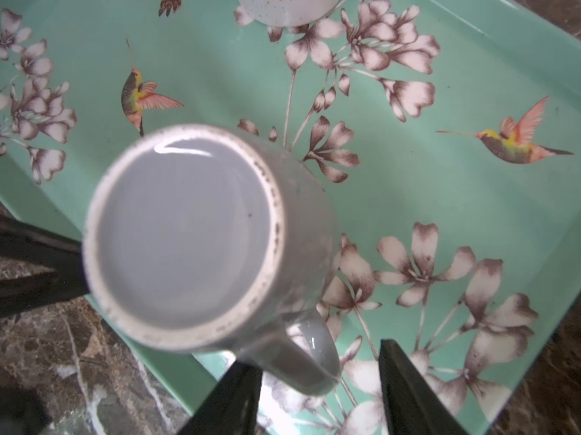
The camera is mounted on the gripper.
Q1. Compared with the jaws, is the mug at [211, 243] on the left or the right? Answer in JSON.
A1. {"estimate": "left"}

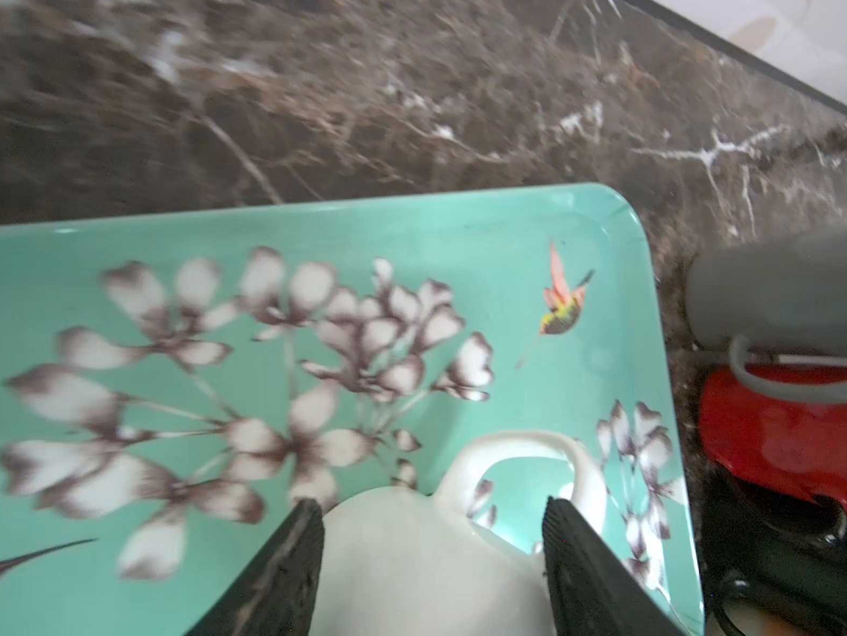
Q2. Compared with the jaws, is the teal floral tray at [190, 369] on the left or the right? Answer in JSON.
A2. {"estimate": "left"}

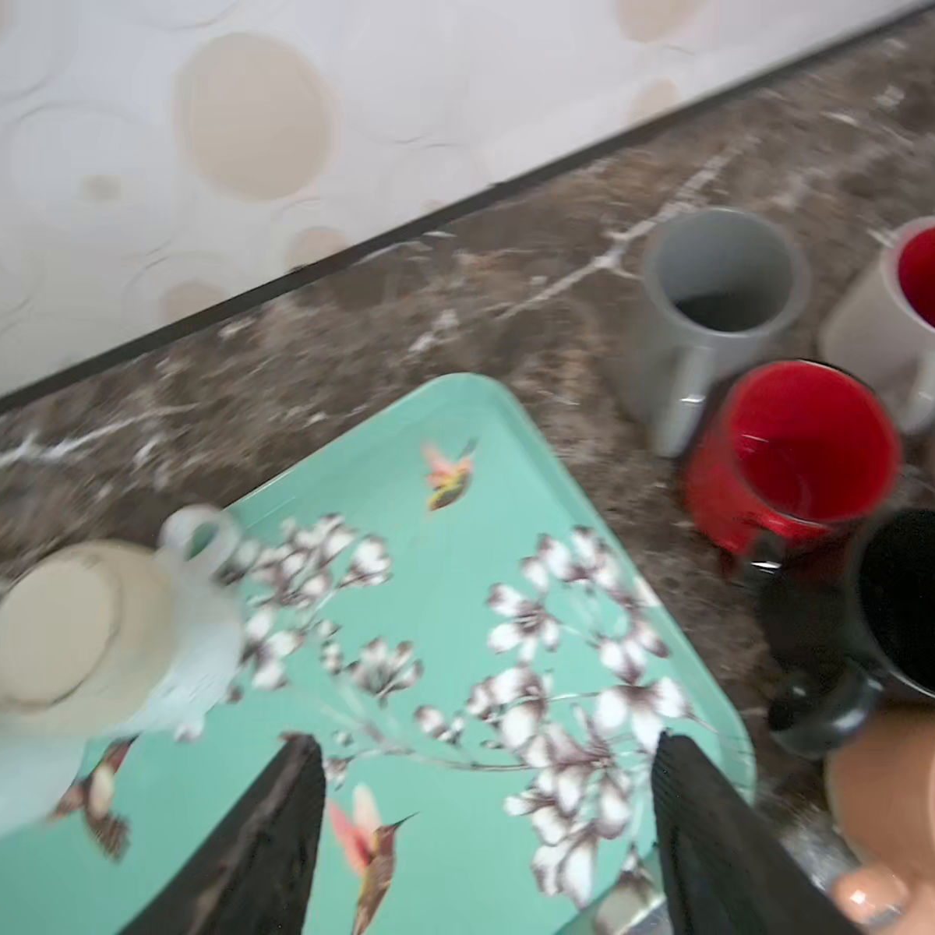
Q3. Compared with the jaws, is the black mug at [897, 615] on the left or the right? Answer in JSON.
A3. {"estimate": "right"}

